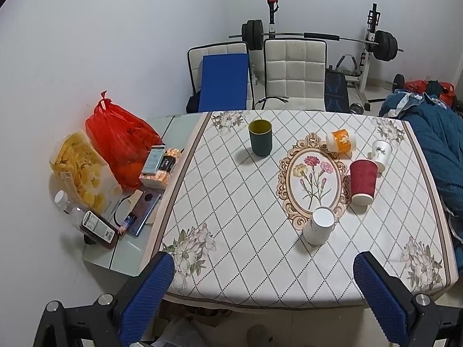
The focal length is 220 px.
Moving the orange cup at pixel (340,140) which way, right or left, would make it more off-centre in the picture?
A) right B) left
A
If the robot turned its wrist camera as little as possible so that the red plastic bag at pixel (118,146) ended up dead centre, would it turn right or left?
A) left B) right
A
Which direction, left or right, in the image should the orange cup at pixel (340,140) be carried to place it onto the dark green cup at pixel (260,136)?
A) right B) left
B
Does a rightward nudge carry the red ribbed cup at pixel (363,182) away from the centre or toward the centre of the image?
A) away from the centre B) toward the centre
A
